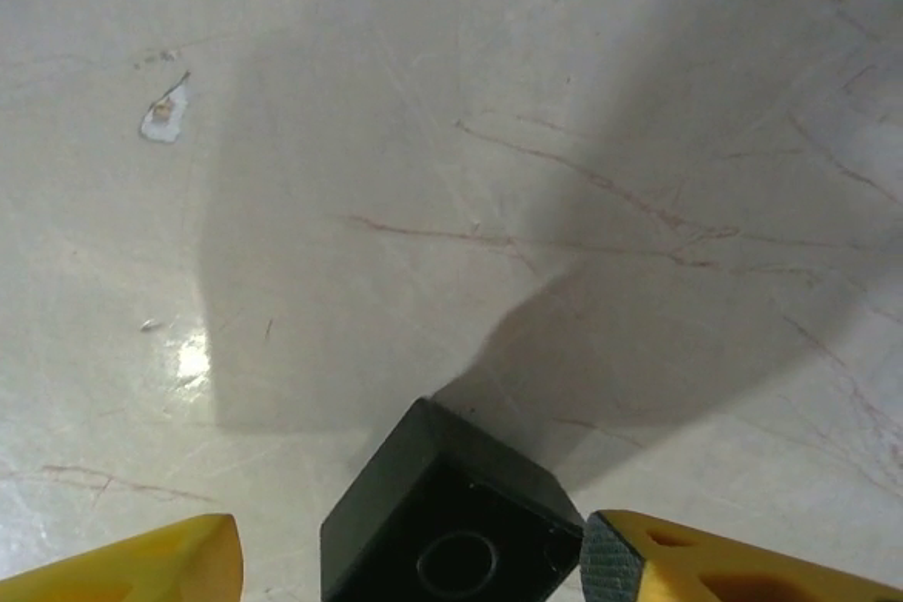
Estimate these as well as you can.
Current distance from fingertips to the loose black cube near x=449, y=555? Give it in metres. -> around 0.008 metres
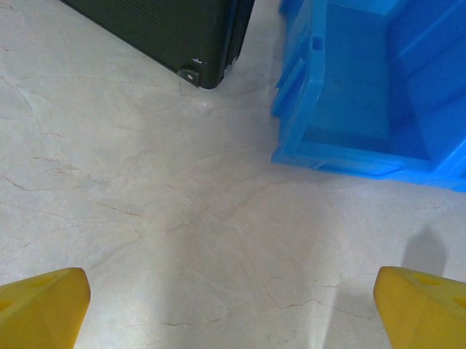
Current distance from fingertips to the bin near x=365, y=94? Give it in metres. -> around 0.312 metres
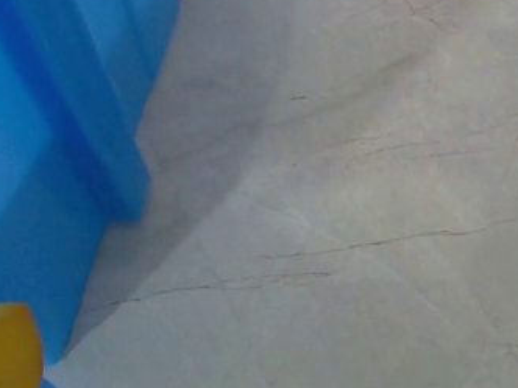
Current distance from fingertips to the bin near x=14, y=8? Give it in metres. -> around 0.084 metres
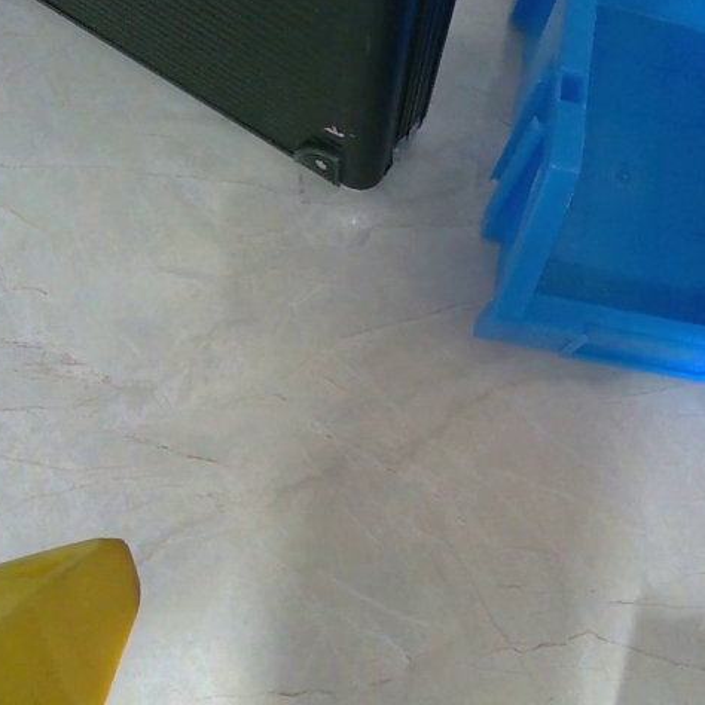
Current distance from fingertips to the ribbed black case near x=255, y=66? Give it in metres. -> around 0.205 metres
